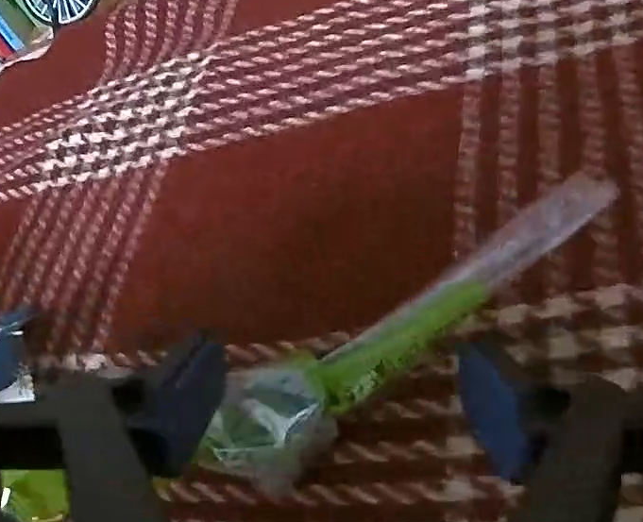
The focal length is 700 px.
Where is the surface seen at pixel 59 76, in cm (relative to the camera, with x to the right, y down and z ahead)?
(-15.1, -10.3, 37.6)

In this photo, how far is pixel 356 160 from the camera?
233 mm

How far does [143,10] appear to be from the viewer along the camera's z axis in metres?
0.36

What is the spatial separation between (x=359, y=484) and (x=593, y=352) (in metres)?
0.07

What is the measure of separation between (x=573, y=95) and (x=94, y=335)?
0.18 m

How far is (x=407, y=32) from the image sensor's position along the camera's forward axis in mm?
260

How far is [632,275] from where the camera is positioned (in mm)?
165

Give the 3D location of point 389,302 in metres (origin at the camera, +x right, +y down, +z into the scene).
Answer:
(0.019, 0.012, 0.196)

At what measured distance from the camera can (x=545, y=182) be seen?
19.3 cm

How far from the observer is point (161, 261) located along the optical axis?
248 mm

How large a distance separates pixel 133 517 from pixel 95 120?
0.940 ft

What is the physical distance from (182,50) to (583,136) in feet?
0.69

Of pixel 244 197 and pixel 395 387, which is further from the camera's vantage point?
pixel 244 197

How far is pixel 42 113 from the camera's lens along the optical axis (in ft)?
1.19

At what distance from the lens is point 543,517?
0.06 metres

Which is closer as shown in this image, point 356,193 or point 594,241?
point 594,241

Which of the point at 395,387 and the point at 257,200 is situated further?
the point at 257,200

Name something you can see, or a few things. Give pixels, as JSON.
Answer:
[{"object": "green wrapper", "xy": [350, 376]}]
